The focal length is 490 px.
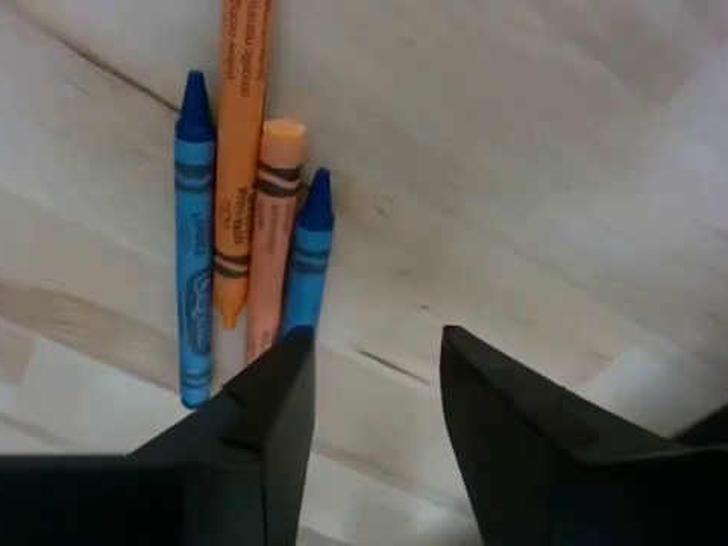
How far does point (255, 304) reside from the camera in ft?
0.386

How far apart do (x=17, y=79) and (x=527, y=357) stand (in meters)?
0.130

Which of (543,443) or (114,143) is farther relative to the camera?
(114,143)

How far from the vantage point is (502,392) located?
77mm

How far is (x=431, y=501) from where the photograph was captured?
0.559 ft

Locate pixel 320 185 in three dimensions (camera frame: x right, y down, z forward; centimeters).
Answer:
(-0.9, -1.8, 10.1)

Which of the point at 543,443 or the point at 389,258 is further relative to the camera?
the point at 389,258

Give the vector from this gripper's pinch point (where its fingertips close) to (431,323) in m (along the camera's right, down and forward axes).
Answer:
(0.011, -0.005, 0.015)

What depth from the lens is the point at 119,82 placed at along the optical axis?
92mm

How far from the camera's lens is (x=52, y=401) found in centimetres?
14.9

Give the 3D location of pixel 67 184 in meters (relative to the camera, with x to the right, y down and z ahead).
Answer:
(-0.065, -0.020, 0.105)

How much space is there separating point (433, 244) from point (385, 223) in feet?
0.039

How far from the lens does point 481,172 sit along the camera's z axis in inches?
3.94

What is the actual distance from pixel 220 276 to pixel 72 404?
0.080 m

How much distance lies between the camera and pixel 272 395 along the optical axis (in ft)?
0.236

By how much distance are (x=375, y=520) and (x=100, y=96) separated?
0.162 meters

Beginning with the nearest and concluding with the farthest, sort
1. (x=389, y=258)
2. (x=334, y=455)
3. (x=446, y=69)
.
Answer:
(x=446, y=69)
(x=389, y=258)
(x=334, y=455)

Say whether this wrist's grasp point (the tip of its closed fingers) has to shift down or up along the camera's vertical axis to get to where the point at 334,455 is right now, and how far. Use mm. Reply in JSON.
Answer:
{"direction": "down", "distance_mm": 41}

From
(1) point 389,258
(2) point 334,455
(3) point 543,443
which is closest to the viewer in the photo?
(3) point 543,443

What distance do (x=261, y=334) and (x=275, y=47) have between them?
0.067 meters

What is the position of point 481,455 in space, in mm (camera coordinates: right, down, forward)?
(20, 31, 85)

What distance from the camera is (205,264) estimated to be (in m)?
0.110

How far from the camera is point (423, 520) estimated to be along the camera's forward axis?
0.585 feet

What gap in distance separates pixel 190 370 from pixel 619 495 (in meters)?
0.106

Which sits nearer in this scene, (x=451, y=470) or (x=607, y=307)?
(x=607, y=307)

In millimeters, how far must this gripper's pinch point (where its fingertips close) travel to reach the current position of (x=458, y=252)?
27

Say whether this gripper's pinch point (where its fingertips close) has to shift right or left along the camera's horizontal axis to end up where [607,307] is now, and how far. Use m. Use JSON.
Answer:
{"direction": "right", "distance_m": 0.052}
